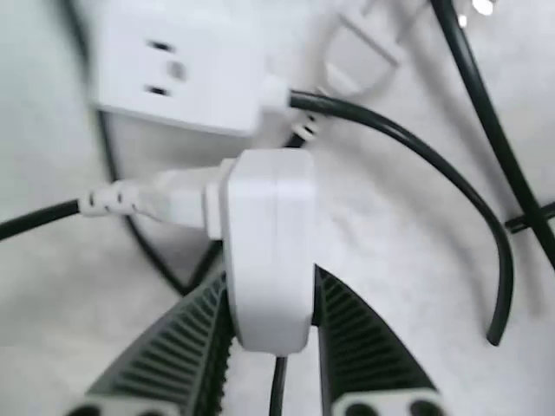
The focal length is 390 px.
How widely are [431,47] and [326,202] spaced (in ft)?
0.20

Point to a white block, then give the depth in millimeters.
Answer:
(268, 217), 91 millimeters

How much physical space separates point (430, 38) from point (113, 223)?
130 millimetres

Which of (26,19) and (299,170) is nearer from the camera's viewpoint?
(299,170)

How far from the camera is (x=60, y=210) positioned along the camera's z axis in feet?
0.41

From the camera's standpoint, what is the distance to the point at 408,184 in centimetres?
13.8

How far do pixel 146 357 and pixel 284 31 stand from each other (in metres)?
0.10

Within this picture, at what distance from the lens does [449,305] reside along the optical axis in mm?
149

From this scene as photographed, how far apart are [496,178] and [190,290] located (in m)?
0.12

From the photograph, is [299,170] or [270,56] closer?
[299,170]

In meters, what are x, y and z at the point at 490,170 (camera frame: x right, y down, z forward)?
(0.072, -0.013, 0.134)

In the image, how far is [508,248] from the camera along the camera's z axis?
133mm

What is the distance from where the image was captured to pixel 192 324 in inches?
3.77

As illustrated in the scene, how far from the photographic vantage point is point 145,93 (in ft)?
0.39

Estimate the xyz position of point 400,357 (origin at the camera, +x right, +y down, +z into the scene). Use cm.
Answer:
(2.7, 3.3, 8.7)

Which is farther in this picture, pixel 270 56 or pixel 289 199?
pixel 270 56

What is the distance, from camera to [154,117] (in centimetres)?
12.1

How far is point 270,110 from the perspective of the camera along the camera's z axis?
12.1 centimetres
